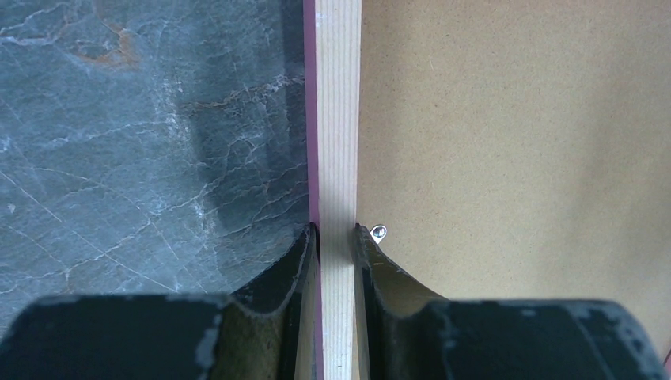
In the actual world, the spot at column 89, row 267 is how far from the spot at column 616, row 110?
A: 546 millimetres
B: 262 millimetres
B
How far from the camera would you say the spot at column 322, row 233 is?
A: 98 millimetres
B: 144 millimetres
B
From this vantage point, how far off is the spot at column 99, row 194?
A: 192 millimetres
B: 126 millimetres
B
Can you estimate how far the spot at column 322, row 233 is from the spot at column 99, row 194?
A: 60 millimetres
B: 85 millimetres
B
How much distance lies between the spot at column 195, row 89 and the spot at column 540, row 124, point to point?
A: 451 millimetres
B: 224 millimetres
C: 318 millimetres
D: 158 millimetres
D
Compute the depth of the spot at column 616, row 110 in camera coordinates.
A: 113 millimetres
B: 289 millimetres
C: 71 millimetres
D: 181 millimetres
D
